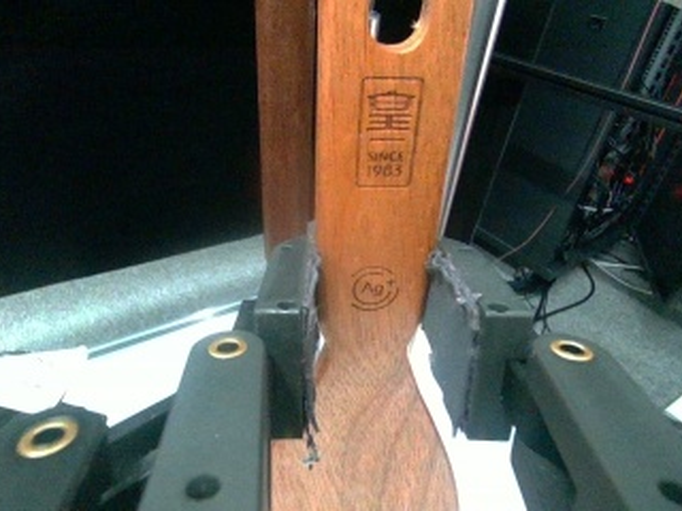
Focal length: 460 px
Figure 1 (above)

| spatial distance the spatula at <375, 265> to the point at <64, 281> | 4.6 ft |
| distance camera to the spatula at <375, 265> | 0.3 ft |
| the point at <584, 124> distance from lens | 4.3 ft |
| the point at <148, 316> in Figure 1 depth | 4.3 ft |
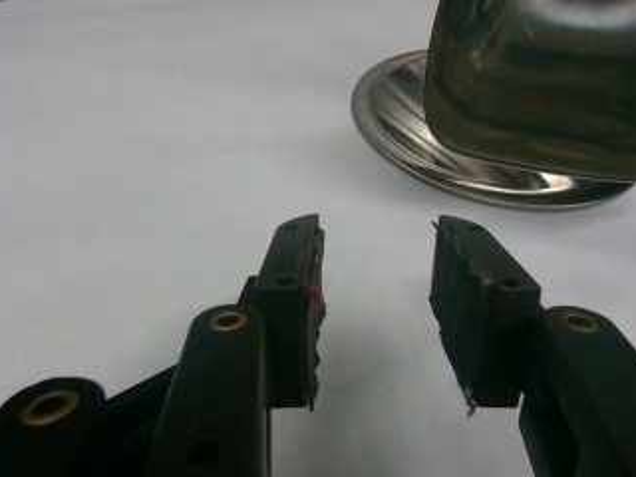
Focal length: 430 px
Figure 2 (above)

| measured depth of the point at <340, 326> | 0.5 ft |
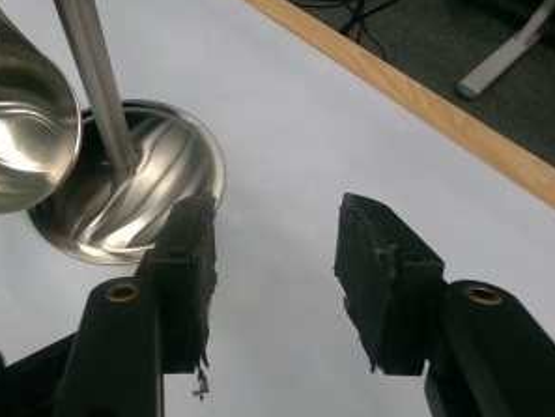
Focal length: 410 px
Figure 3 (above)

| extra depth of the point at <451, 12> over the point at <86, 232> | 4.3 ft |
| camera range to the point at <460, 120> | 1.3 ft |
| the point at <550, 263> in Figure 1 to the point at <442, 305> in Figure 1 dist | 5.6 ft |
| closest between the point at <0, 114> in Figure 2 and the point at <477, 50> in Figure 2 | the point at <477, 50> in Figure 2 |
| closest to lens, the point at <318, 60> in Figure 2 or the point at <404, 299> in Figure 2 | the point at <404, 299> in Figure 2 |
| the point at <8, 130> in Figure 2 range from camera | 0.7 ft |
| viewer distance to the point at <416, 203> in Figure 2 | 0.6 ft |
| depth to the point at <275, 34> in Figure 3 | 1.3 ft |
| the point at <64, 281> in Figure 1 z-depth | 4.1 ft |
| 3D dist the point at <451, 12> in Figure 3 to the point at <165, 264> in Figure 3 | 5.9 ft |
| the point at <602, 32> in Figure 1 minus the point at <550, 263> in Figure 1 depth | -1.2 ft |
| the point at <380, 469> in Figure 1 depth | 0.3 ft |
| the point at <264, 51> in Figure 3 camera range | 1.3 ft |
